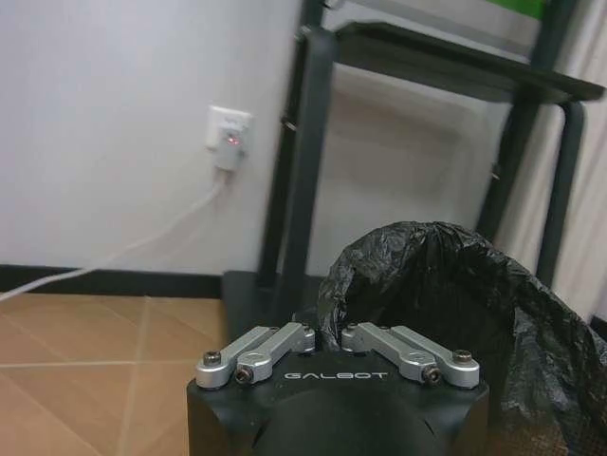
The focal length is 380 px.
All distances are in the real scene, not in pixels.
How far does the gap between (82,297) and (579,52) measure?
119.2 cm

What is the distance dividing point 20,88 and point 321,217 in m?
0.63

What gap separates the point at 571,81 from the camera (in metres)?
0.61

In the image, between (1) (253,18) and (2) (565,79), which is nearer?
(2) (565,79)

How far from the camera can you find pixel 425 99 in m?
0.89

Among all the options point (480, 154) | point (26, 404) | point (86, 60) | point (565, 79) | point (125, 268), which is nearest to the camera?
point (26, 404)

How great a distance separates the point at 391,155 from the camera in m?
0.91

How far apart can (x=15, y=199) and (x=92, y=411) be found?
0.45 m

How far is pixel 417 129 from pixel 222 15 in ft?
1.64

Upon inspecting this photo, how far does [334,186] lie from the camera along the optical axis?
89.2 cm

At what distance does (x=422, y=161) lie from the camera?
0.94 meters

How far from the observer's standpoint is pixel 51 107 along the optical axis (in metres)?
0.68

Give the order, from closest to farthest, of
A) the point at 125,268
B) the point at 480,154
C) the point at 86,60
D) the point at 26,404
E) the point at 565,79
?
the point at 26,404 → the point at 565,79 → the point at 86,60 → the point at 125,268 → the point at 480,154

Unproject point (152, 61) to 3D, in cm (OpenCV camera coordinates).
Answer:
(-28.5, -32.3, 69.9)

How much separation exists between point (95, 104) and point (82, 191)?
6.74 inches

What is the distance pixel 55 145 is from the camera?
700 mm

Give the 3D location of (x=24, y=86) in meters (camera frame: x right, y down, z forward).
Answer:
(-0.494, -0.259, 0.657)

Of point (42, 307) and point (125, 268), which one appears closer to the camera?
point (42, 307)

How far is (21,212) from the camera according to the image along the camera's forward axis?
0.72m

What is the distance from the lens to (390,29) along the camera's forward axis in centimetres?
50.5

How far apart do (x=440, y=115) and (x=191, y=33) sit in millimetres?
591

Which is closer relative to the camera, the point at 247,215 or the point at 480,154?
the point at 247,215

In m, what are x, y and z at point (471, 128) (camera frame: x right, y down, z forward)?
(0.427, -0.267, 0.947)
